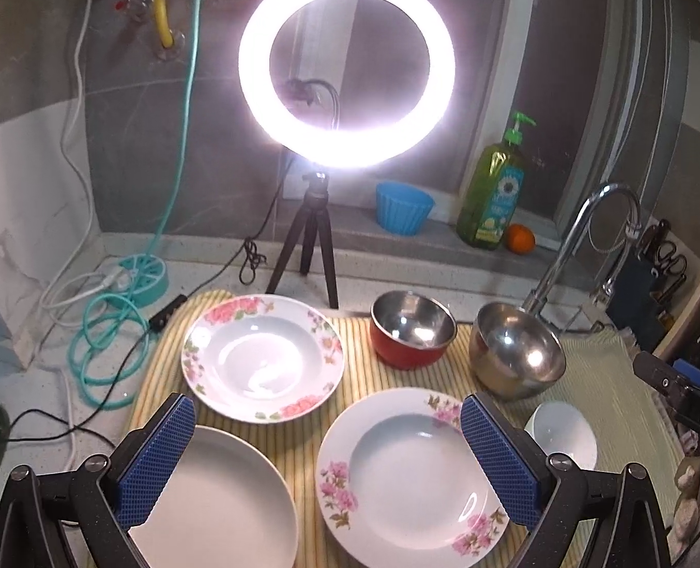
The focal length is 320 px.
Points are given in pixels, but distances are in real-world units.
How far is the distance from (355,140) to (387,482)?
0.372 meters

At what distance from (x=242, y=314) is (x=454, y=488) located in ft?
1.014

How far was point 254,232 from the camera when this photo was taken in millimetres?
517

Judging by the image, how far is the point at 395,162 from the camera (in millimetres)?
598

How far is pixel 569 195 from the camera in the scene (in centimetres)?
68.8

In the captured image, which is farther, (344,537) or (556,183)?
(556,183)

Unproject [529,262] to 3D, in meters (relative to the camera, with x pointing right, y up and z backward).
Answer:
(0.388, 0.052, -0.611)

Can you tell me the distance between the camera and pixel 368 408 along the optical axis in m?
0.299

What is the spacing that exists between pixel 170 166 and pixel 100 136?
0.497 feet

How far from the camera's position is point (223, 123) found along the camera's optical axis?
40.4 cm

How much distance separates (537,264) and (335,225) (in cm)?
44.7

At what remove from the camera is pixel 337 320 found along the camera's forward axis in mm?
430

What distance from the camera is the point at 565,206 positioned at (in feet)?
2.323

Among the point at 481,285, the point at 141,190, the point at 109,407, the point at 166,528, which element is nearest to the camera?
the point at 166,528

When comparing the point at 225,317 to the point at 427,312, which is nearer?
the point at 225,317

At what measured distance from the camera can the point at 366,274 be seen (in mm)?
569

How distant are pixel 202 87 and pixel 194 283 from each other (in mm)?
314

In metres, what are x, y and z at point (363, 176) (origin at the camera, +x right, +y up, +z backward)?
(0.028, 0.212, -0.602)

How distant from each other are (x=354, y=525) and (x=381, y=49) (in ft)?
2.202

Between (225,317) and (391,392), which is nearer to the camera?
(391,392)

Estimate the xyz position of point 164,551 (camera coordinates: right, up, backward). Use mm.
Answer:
(-148, -217, -155)

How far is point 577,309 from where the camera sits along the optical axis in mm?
666

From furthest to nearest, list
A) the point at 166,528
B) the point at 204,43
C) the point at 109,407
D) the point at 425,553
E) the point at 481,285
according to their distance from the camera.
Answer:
the point at 481,285 → the point at 204,43 → the point at 109,407 → the point at 425,553 → the point at 166,528
